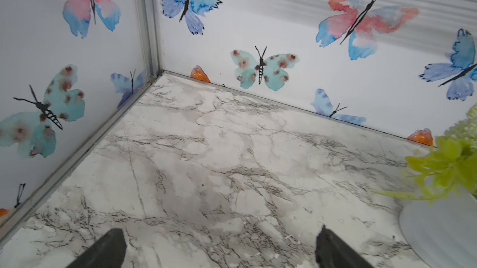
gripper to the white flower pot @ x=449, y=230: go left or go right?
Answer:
Right.
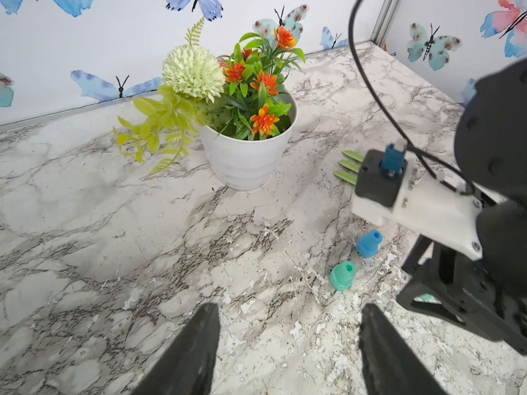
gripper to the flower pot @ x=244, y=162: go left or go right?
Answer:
Left.
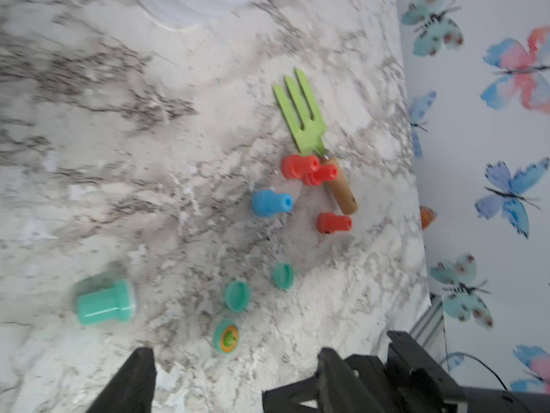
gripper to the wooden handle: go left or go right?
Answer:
Right.
